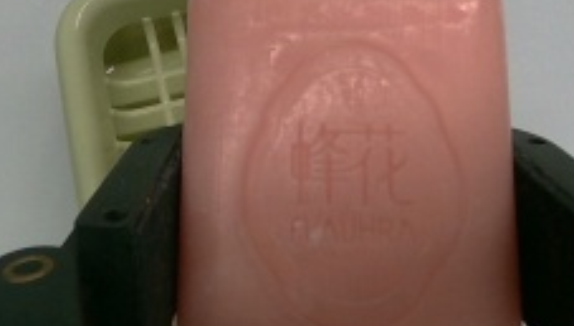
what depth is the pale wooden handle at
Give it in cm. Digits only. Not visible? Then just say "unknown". unknown
Kindly provide the distance between the surface at [44, 284] and the dish at [109, 72]. Give it in cm. Digits only. Not visible? Then just say "unknown". 10.8
Estimate depth: the soap at [350, 198]. Give it in cm. Digits only. Not visible? Then just say "unknown". 7.9
Between the surface at [193, 233] and the surface at [152, 238], how far is it? Give it in cm. Digits only. 0.9
Camera distance of the surface at [297, 130]? Give it in cm. Digits only. 8.0
